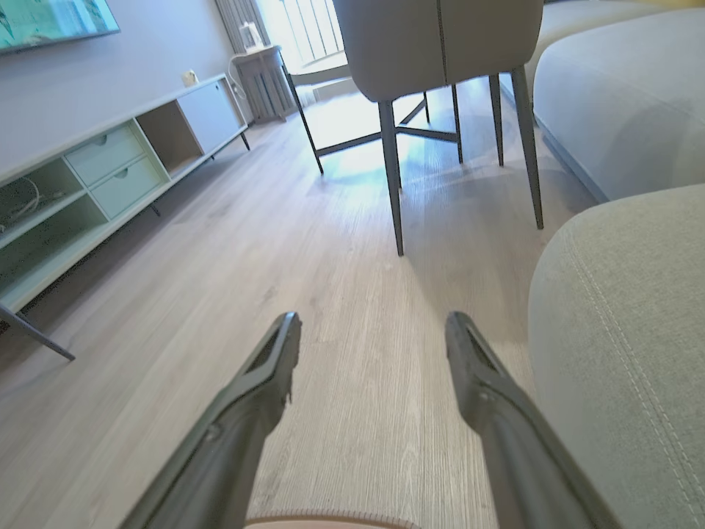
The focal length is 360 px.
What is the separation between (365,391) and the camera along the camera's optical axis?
2.368 feet

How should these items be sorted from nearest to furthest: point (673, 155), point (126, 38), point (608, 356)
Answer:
1. point (608, 356)
2. point (673, 155)
3. point (126, 38)

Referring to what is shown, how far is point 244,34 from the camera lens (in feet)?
9.972

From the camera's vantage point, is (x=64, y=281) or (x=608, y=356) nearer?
(x=608, y=356)

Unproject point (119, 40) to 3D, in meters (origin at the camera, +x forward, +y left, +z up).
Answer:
(2.315, 1.467, 1.416)

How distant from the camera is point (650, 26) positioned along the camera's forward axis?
0.884 metres

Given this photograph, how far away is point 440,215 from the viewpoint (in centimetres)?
116.3

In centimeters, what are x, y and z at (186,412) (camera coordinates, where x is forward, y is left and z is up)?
(83.8, 37.1, -33.3)

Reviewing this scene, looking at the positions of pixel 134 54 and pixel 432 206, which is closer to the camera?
pixel 432 206

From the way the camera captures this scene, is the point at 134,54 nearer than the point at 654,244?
No

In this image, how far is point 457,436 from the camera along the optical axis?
1.946 feet

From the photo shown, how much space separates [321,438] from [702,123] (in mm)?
796

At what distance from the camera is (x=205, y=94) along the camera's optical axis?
2.248 meters

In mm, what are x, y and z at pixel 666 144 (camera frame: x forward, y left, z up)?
(566, -518, 199)

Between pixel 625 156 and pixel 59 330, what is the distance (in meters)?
1.797

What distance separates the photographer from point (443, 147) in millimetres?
1608

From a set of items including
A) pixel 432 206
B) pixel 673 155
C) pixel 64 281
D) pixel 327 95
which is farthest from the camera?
pixel 327 95

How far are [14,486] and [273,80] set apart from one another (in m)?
3.184

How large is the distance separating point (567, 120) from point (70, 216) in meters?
1.938

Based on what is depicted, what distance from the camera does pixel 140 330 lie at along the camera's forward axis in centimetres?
118.5

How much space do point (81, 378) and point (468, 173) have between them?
141.0 centimetres

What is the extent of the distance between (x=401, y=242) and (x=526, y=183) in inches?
19.08

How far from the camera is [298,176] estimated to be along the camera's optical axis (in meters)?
1.901
